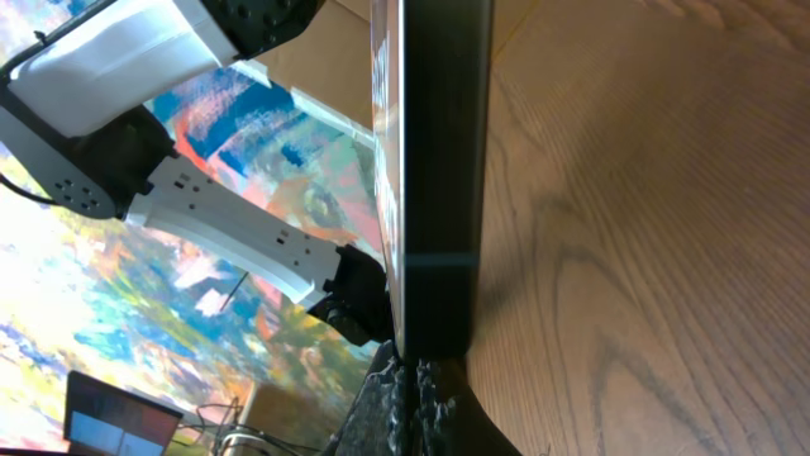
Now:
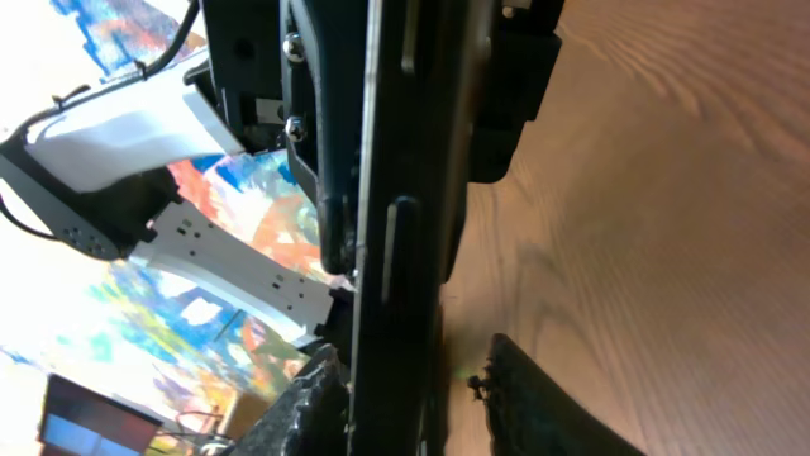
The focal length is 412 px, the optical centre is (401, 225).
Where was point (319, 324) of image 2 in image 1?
[328, 280]
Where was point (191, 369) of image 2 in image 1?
[209, 362]
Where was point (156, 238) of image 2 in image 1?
[152, 190]
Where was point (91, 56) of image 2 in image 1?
hidden
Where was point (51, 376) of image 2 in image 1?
[71, 374]
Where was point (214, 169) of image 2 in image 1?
[217, 154]
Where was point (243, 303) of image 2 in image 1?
[249, 263]
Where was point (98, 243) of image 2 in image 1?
[92, 198]
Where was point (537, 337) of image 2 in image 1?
[557, 280]
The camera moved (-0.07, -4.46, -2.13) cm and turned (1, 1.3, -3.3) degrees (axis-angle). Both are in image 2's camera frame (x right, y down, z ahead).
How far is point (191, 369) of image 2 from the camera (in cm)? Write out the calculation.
In image 1: (209, 362)
Lens distortion: small
With the camera's turn undone = (209, 362) rotated by (-1, -1.3, 3.3) degrees = (188, 360)
Disparity in y = 360 - 369 = -9 px, too small to triangulate
Depth by eye ≈ 152.9 cm
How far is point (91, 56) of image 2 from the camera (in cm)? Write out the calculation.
In image 1: hidden, so can't triangulate
Depth by eye ≈ 92.5 cm
